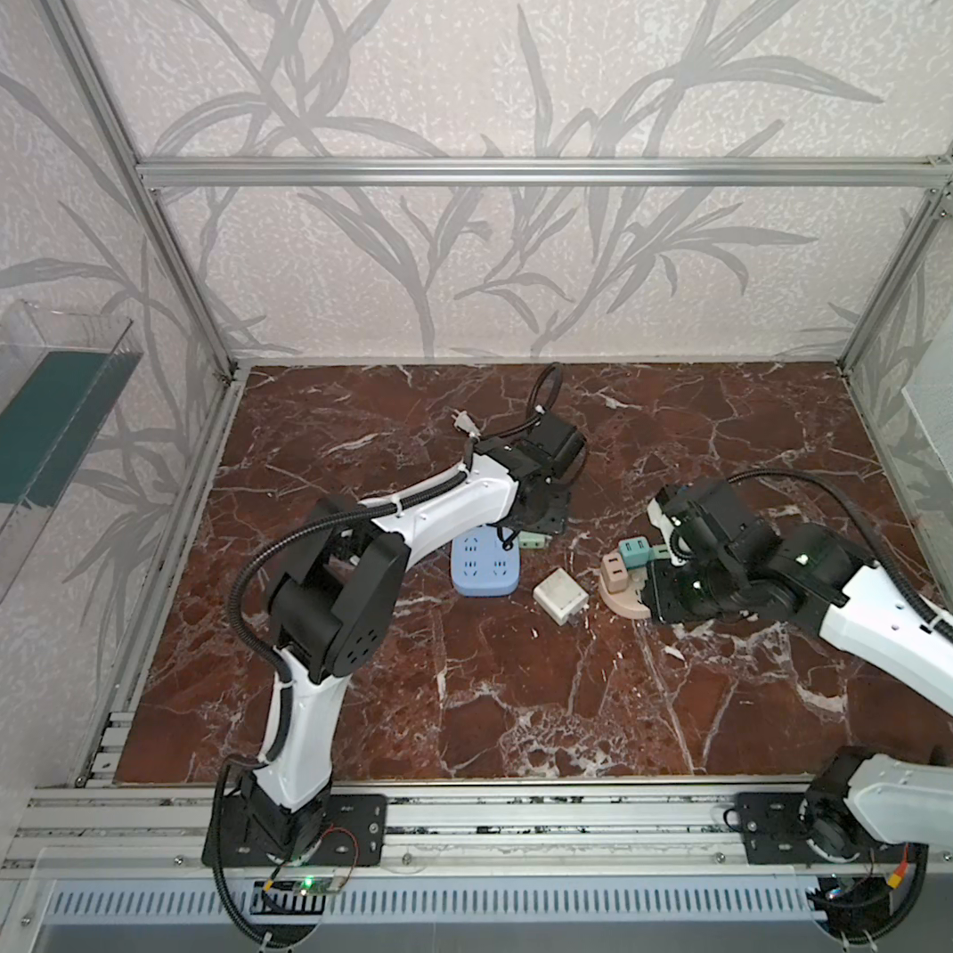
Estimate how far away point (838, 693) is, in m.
0.85
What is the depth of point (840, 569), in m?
0.53
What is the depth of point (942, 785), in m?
0.56
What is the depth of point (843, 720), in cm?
83.7
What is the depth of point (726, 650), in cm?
89.3
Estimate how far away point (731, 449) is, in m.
1.12
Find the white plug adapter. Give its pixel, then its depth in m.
(559, 593), 0.915 m
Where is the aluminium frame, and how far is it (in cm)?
(368, 833), 74.5 cm
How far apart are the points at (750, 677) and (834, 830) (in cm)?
23.2
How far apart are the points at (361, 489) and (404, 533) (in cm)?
54.0
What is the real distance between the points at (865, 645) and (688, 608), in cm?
19.4
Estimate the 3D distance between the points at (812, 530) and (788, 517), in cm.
50.5
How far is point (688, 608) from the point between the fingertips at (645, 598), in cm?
10.7
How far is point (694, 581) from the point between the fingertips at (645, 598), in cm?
13.5
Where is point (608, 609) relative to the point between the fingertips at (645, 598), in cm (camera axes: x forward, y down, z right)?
14.5, 5.5, -2.2
